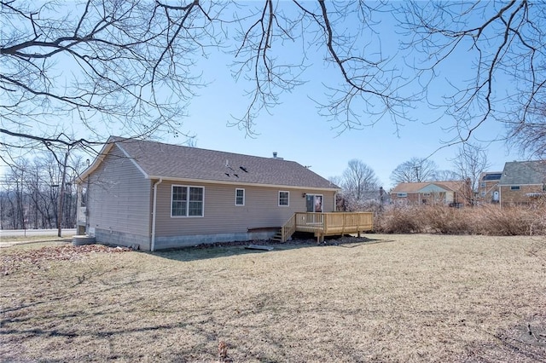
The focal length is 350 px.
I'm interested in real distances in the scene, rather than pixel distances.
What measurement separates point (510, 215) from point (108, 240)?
19.0 m

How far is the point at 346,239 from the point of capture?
54.9 feet

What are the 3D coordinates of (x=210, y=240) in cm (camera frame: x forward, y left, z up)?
(1427, 255, -242)

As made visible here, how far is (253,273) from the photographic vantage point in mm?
8258

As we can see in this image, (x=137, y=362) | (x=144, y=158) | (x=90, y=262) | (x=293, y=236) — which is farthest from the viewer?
(x=293, y=236)

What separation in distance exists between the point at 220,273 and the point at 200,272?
1.71ft

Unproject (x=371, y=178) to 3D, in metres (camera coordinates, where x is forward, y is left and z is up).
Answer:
(58.91, -16.57, 0.50)

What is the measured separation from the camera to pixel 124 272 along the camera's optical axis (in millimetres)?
8656

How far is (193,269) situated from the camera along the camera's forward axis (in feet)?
29.1

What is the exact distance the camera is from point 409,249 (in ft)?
42.3

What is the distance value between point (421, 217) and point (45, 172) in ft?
59.4

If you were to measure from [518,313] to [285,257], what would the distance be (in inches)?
262

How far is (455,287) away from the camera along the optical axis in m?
6.77

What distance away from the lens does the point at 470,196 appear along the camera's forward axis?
28.0 metres

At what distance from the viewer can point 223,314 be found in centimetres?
514

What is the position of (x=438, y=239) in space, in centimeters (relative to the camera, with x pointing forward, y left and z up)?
(1611, -759, -269)

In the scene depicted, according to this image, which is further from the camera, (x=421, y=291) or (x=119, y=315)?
(x=421, y=291)

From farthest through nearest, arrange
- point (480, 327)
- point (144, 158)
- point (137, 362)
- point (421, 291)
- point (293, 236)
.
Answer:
point (293, 236) > point (144, 158) > point (421, 291) > point (480, 327) > point (137, 362)

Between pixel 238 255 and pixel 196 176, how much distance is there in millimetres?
3819

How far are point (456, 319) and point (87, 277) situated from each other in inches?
294

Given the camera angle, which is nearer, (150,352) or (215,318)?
(150,352)

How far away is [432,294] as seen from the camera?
6262mm
